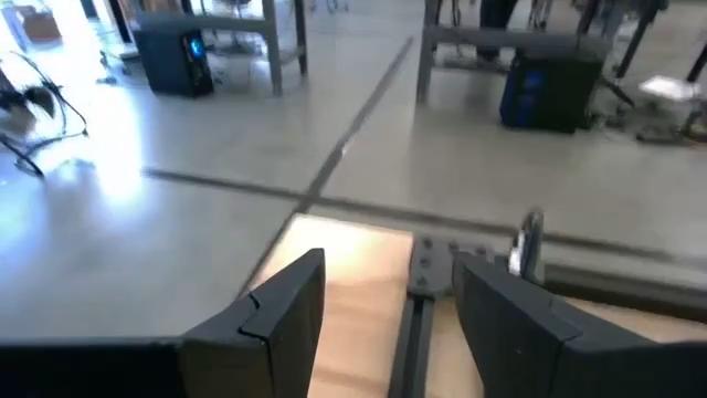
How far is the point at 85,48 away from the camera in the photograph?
3.640 m

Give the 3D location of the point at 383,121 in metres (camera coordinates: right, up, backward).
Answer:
(0.182, 0.544, -2.401)

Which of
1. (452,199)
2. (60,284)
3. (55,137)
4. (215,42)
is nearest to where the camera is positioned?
(60,284)

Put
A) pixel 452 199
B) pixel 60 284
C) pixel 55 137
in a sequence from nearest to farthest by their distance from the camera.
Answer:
pixel 60 284
pixel 452 199
pixel 55 137

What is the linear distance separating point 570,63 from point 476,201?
1.055 metres

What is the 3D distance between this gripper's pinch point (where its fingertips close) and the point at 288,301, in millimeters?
45

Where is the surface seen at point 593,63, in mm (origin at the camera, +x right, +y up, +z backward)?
(1318, 771, -1967)

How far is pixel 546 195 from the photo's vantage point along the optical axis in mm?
1702

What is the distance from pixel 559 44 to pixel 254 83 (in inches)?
88.10

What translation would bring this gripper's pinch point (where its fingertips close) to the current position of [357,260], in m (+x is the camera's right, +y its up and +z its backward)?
(-0.010, -0.028, -0.183)

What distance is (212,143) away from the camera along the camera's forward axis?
2.198 m

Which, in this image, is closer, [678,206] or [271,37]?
[678,206]

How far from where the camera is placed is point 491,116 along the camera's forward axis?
2.382 m

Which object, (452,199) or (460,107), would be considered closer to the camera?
(452,199)

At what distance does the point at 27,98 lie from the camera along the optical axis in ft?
6.946

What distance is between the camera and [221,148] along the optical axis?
213.1 cm

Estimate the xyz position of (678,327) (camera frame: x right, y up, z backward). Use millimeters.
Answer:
(223, -87, -245)

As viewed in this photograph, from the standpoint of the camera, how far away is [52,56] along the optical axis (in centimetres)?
343.9

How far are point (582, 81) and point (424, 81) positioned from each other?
1.000 meters

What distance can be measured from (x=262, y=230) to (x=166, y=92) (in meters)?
1.836

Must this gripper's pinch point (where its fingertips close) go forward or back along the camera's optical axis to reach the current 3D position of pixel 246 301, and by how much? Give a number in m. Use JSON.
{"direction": "back", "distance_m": 0.038}

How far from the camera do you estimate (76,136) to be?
228.9 cm

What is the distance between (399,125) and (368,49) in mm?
1607

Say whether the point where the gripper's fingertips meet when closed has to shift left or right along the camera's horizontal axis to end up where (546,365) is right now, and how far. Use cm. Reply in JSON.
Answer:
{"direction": "right", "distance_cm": 2.3}

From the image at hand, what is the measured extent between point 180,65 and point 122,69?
1.165m

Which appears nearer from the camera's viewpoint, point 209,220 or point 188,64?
point 209,220

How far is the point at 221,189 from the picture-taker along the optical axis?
1.794m
